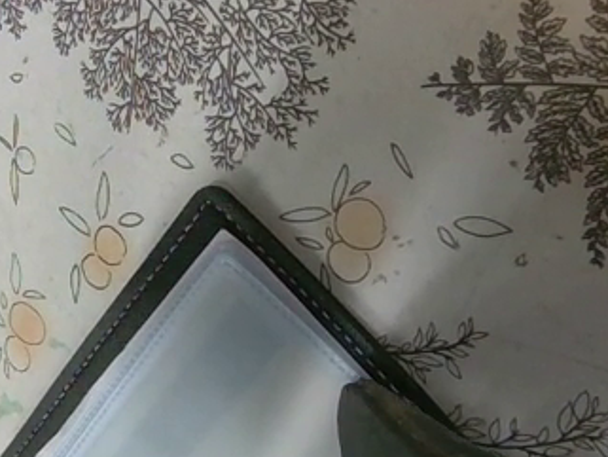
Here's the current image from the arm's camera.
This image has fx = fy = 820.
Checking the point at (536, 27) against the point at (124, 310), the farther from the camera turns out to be the point at (124, 310).
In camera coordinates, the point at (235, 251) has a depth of 16.8 centimetres.
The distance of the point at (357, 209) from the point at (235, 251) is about 2.7 centimetres.
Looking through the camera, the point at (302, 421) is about 16.9 centimetres away.
